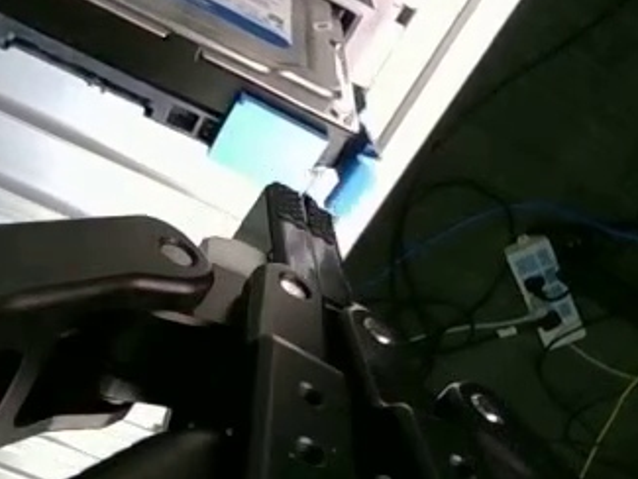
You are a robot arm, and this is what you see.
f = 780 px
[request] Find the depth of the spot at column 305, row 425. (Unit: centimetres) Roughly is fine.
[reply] 9
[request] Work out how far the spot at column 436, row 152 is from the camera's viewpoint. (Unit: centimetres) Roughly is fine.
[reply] 128
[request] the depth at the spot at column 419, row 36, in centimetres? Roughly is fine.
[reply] 35
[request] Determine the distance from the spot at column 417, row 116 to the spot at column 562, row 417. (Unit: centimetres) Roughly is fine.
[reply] 131
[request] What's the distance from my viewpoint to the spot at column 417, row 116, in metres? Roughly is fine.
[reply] 0.37
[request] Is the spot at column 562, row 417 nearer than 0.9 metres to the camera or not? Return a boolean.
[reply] False
